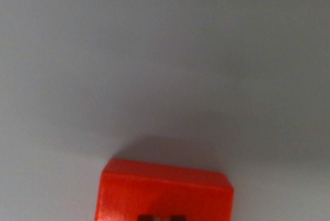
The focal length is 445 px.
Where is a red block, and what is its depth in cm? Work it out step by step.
Position in the image: (164, 202)
Opposite edges: (97, 202), (229, 220)
Size in the image = √((229 − 97)² + (220 − 202)²) = 133 px
Actual size ≈ 4.3 cm
Distance from the camera = focal length × actual size / size in the image = 445 × 4.3 / 133 = 14.4 cm
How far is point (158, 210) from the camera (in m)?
0.145
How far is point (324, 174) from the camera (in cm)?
16.5
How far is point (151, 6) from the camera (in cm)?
16.2
